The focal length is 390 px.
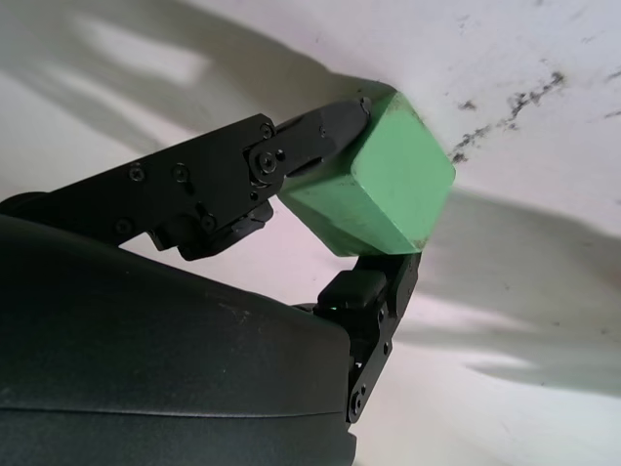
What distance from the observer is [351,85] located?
16.2 cm

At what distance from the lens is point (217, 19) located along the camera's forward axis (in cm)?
16.3

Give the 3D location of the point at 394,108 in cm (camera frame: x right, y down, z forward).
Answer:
(3.0, -4.5, 13.8)

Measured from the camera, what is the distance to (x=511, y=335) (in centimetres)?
28.8

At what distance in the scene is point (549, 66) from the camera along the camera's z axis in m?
0.121

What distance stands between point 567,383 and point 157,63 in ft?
1.261

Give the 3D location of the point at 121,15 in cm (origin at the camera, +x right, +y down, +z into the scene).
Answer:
(-9.2, -10.6, 18.6)

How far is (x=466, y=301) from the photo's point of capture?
274 millimetres

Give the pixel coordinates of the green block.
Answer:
(373, 184)

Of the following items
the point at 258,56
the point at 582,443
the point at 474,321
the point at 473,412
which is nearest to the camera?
the point at 258,56

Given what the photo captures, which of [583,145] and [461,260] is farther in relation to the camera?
[461,260]

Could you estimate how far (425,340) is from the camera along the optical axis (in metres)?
0.376

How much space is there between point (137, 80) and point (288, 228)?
143 millimetres

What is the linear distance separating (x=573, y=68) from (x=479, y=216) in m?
0.087

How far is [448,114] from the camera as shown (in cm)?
15.2

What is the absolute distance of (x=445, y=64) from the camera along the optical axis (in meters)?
0.136

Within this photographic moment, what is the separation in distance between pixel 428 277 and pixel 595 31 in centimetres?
18.6

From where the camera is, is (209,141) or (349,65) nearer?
(209,141)
